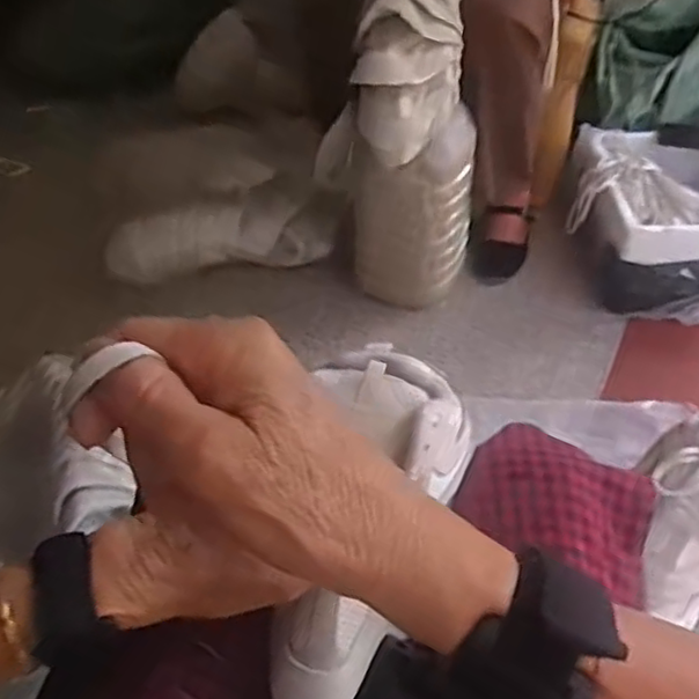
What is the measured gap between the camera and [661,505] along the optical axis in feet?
2.549

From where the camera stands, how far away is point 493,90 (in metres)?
1.139

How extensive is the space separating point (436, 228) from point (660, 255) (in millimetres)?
350

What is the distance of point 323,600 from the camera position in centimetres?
39.6

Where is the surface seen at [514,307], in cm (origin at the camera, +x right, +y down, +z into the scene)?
(28.7, -7.3, 131.3)

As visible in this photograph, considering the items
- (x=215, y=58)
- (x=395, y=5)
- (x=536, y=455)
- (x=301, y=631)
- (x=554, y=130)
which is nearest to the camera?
(x=301, y=631)

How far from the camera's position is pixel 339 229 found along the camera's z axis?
1.385m

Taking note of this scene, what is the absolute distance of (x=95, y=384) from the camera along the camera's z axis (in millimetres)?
233

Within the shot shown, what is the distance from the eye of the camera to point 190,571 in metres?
0.350

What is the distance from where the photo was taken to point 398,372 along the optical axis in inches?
17.97

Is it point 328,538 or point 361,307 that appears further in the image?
point 361,307

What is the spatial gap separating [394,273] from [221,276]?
12.72 inches

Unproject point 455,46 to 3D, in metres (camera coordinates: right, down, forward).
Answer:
(0.153, -0.440, 1.095)

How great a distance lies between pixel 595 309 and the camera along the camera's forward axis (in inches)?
50.50

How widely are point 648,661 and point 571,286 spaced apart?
3.958 feet

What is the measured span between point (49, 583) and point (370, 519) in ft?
0.636

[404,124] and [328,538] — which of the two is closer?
[328,538]

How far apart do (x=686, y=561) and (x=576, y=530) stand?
0.405 meters

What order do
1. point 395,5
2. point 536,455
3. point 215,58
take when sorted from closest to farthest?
point 536,455
point 395,5
point 215,58

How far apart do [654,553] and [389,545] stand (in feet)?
2.061

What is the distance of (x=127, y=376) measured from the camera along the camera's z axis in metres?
0.230

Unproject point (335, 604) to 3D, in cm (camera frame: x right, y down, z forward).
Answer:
(-0.8, 13.7, 39.6)

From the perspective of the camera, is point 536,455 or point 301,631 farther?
point 536,455
